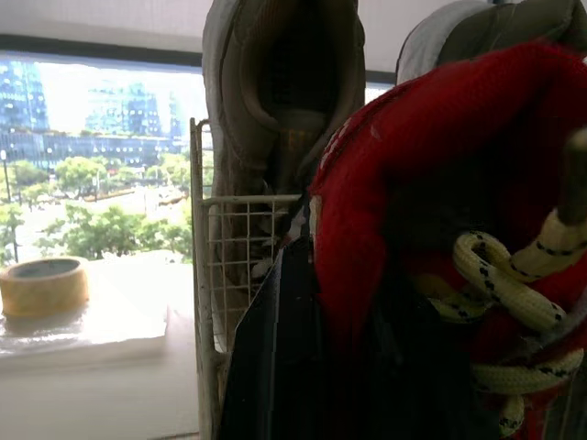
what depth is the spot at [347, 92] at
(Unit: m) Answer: Around 0.182 m.
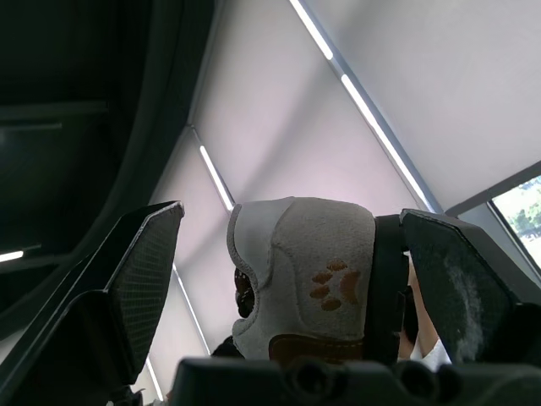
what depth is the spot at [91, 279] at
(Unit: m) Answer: Around 0.063 m.
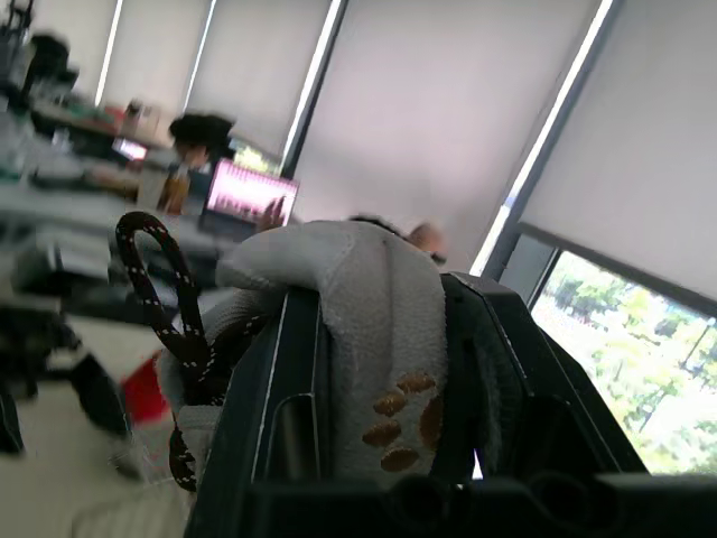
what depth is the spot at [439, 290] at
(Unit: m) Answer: Around 0.082 m.
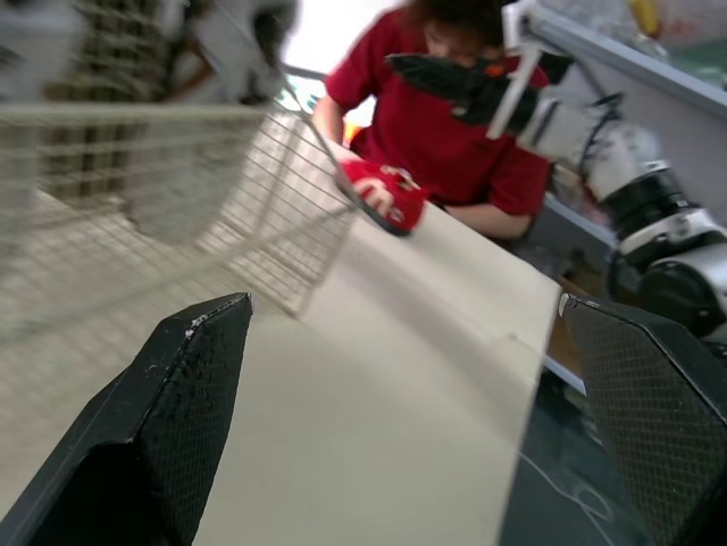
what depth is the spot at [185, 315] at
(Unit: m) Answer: Around 0.079 m.
